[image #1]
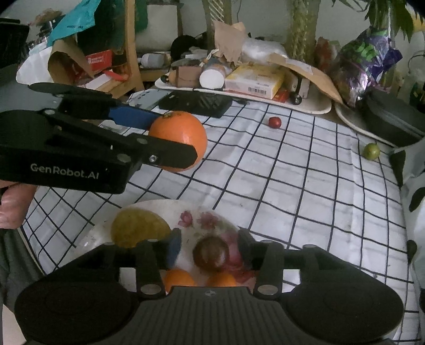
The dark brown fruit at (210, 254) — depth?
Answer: 16.5cm.
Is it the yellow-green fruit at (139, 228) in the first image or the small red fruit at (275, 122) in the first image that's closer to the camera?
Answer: The yellow-green fruit.
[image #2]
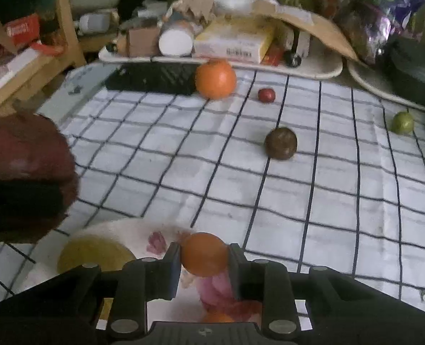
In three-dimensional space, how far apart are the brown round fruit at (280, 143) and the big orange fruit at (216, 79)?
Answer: 11.5cm.
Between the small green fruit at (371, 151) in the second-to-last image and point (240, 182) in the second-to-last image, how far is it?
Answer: 22.7cm.
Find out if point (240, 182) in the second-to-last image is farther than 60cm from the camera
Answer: Nope.
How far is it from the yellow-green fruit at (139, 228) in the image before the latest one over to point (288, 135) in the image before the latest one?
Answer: 26.3cm.
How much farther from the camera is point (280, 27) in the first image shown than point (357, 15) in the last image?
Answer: 35.5cm.
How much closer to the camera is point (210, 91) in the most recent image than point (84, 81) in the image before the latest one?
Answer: 30.7cm.
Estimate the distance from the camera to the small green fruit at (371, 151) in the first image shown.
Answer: 23.9cm.
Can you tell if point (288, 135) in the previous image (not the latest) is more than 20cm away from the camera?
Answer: Yep.
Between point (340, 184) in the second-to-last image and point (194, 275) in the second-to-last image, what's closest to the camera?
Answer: Point (194, 275) in the second-to-last image.
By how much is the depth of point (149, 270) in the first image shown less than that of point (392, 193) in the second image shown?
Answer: 15.2cm.
